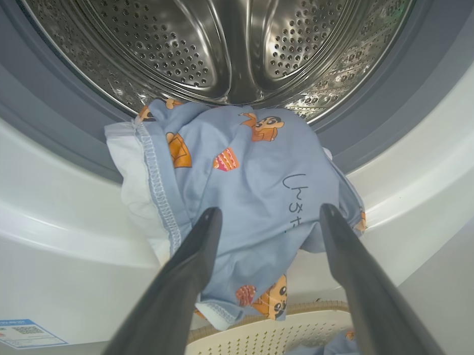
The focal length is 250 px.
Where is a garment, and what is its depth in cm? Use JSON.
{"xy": [257, 193], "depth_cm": 16.5}
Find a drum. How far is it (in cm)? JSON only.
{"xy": [227, 42], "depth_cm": 43.3}
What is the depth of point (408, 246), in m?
0.313
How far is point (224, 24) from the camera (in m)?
0.414
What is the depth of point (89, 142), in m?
0.166
